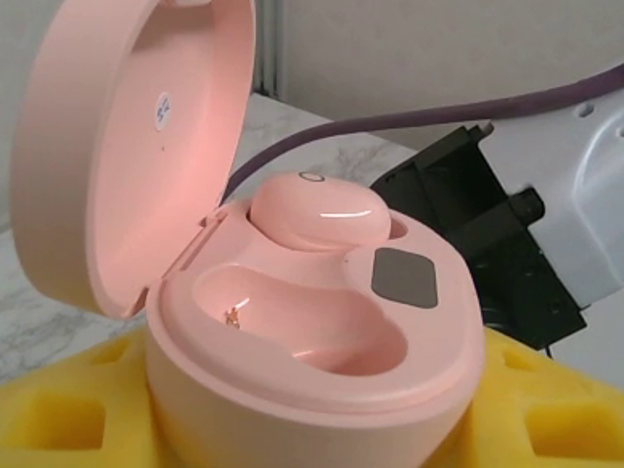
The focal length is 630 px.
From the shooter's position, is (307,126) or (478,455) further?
(307,126)

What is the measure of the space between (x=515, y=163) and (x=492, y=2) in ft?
1.889

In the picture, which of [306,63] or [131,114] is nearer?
[131,114]

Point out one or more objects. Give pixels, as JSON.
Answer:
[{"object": "small open peach-pink plastic case", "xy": [304, 344]}]

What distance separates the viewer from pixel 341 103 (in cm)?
91.7

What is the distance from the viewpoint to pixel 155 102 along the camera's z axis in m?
0.082

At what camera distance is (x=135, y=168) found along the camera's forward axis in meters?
0.082

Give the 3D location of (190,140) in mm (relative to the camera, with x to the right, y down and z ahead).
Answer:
(-19, -15, 98)

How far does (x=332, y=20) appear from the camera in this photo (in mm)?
853

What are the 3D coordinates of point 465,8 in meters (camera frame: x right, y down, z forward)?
(0.186, -0.272, 0.736)

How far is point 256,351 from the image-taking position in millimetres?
62

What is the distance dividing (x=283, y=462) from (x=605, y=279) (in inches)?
7.18

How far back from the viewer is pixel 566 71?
0.706m

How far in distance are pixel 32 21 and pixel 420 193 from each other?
1.715ft

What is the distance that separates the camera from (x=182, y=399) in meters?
0.063

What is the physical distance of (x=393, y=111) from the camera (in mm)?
892
